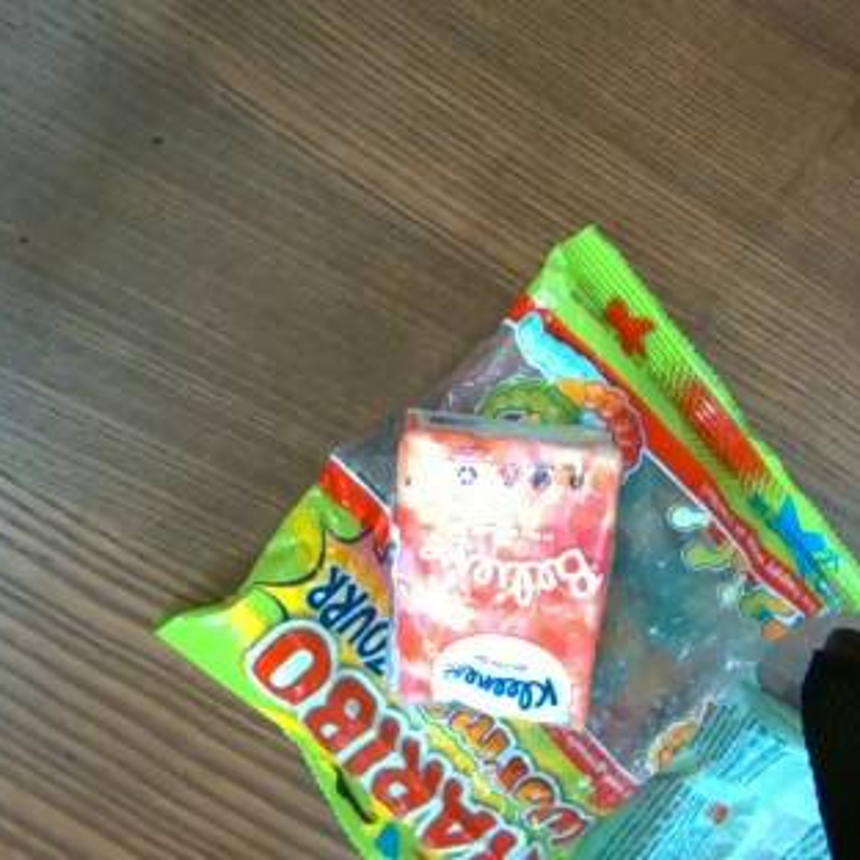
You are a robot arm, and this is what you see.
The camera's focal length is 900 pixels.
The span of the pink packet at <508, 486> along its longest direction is 7.2 cm.
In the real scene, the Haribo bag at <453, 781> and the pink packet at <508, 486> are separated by 9.8 cm, point to point.
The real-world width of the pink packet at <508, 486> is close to 5.0 cm.
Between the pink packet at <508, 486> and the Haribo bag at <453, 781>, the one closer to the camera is the pink packet.
